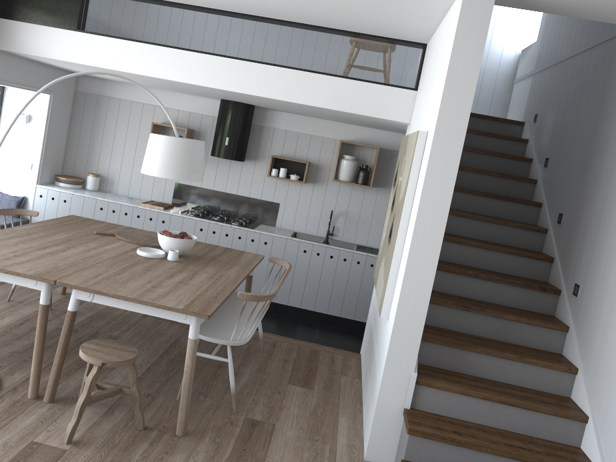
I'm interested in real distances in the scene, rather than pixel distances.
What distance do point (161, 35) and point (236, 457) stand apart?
12.2 feet

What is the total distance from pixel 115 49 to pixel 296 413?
140 inches

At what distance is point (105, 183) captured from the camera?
7.36 meters

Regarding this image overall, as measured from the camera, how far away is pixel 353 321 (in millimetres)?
6750

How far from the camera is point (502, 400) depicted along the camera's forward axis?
11.7 feet

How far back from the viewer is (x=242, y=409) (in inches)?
157

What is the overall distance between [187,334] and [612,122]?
3660 millimetres

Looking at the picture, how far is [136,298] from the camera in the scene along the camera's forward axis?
3.38 metres

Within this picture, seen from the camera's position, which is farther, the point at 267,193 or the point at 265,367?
the point at 267,193

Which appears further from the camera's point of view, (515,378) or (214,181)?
(214,181)

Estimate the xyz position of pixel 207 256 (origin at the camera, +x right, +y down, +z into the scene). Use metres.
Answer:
(-0.83, 0.21, 4.86)

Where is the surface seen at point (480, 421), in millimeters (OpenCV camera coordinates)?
(1016, 1119, 3604)

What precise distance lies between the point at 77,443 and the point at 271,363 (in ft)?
6.35

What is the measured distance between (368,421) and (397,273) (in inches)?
38.1

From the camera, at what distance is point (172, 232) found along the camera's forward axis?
15.6 feet

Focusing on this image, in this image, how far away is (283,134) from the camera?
23.3ft

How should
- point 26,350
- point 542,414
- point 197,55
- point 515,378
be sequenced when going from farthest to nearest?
point 197,55, point 26,350, point 515,378, point 542,414

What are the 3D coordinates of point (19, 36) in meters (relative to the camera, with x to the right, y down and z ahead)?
(-2.70, -1.82, 5.29)

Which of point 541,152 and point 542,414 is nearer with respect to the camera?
point 542,414

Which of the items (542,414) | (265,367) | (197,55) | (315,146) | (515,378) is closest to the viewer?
(542,414)

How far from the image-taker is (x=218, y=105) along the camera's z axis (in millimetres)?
7133

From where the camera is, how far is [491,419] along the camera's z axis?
3.60m

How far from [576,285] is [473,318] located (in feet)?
2.35
